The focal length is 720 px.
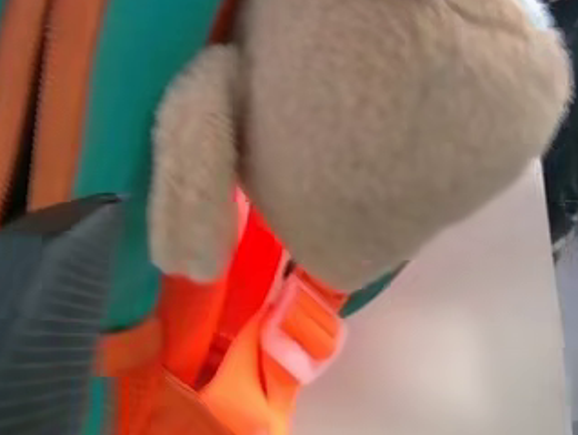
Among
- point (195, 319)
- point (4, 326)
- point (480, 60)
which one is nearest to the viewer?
point (4, 326)

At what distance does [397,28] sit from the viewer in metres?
0.112

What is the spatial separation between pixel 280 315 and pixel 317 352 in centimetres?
2.0

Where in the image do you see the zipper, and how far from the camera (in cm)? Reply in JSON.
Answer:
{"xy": [59, 46], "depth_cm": 12.4}

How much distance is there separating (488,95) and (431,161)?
0.049 feet

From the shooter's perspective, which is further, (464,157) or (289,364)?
(289,364)

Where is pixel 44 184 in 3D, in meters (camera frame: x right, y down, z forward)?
(-0.046, -0.006, 0.137)

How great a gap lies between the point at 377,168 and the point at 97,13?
5.5cm

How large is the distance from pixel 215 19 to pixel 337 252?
4.7 centimetres

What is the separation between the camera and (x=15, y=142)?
0.439ft

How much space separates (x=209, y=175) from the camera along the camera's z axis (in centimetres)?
12.7

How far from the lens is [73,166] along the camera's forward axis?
0.134m

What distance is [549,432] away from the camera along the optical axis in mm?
321

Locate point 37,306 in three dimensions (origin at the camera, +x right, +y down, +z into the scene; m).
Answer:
(-0.025, 0.009, 0.071)

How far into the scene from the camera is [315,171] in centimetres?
12.5

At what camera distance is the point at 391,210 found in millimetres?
127

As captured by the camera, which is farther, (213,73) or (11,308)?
(213,73)

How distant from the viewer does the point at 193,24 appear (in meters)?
0.124
